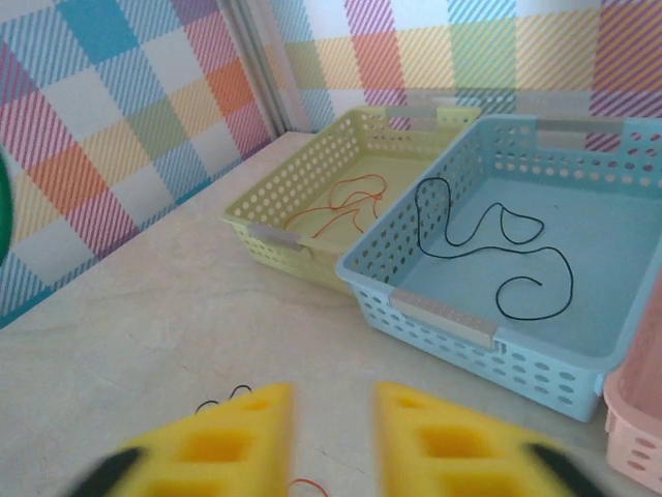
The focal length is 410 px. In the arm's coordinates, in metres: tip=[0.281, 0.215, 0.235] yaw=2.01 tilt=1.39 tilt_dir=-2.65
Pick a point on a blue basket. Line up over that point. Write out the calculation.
Blue basket: pixel (596, 201)
Going straight down, the gripper lands: below the image
Offset right in the image ≈ 0.240 m
Offset up in the image ≈ 0.323 m
Image right, in the arm's axes = (cos(yaw), sin(yaw)) = (cos(2.01), sin(2.01)) = (-0.425, 0.905)
Image up, in the arm's axes = (-sin(yaw), cos(yaw)) = (-0.905, -0.425)
Move = offset right × image right + offset up × image up = 0.240 × (-0.425, 0.905) + 0.323 × (-0.905, -0.425) = (-0.394, 0.080) m
Target = tip + move = (0.281, 0.215) + (-0.394, 0.080) = (-0.113, 0.295) m
Length of the move = √((-0.394)² + 0.080²) = 0.402 m
Lined up to begin with (within 0.02 m)? 0.402 ≥ 0.02, so no
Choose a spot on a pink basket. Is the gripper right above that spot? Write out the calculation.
Pink basket: pixel (639, 463)
Going straight down, the gripper lands: below the image
Offset right in the image ≈ 0.129 m
Offset up in the image ≈ 0.059 m
Image right, in the arm's axes = (cos(yaw), sin(yaw)) = (cos(2.01), sin(2.01)) = (-0.425, 0.905)
Image up, in the arm's axes = (-sin(yaw), cos(yaw)) = (-0.905, -0.425)
Move = offset right × image right + offset up × image up = 0.129 × (-0.425, 0.905) + 0.059 × (-0.905, -0.425) = (-0.108, 0.092) m
Target = tip + move = (0.281, 0.215) + (-0.108, 0.092) = (0.173, 0.307) m
Length of the move = √((-0.108)² + 0.092²) = 0.142 m
Lined up (within 0.02 m)? 0.142 ≥ 0.02, so no
